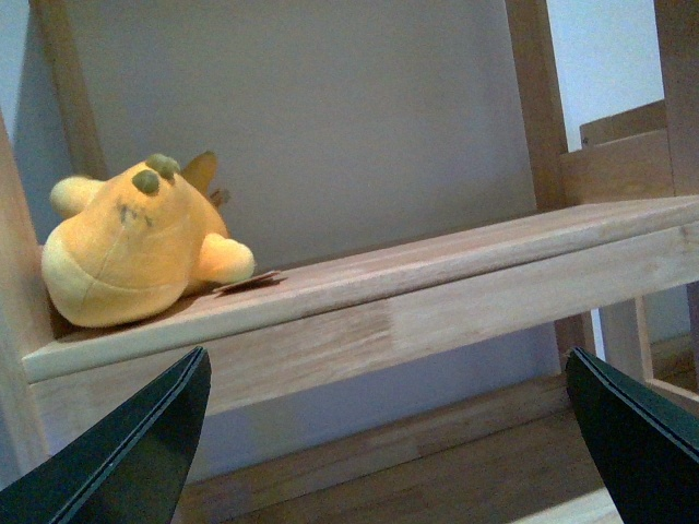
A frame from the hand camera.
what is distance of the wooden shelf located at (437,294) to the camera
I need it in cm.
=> roughly 31.5 centimetres
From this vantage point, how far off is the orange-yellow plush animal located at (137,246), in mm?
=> roughly 284 millimetres
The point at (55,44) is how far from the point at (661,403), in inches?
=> roughly 26.4 inches
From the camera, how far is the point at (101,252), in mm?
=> roughly 278 millimetres
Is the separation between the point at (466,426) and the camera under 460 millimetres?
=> no
